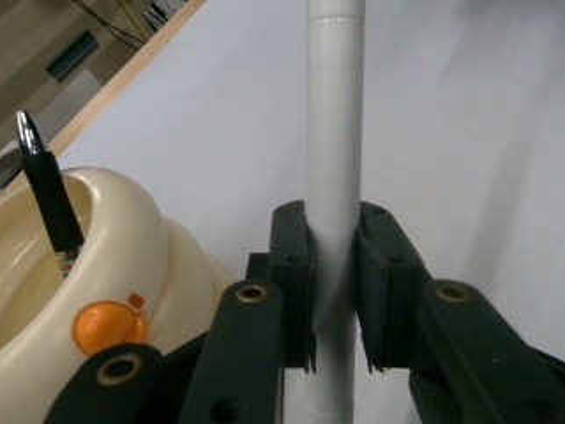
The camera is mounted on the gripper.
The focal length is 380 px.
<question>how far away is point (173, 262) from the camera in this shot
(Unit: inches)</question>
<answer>Looks like 5.9 in.</answer>
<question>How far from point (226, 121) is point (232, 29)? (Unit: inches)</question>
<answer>I'd say 6.3 in.</answer>
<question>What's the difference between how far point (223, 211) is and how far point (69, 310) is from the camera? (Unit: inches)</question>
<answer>About 5.7 in further away.</answer>
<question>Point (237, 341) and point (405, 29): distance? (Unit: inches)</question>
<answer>Approximately 12.2 in.</answer>
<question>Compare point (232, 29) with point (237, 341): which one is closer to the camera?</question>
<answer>Point (237, 341).</answer>
